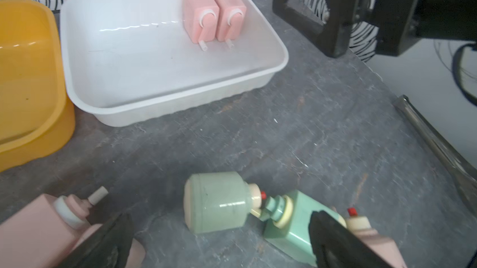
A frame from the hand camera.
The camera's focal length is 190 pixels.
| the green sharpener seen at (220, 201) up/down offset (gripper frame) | down 74 mm |
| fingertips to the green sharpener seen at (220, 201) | 102 mm |
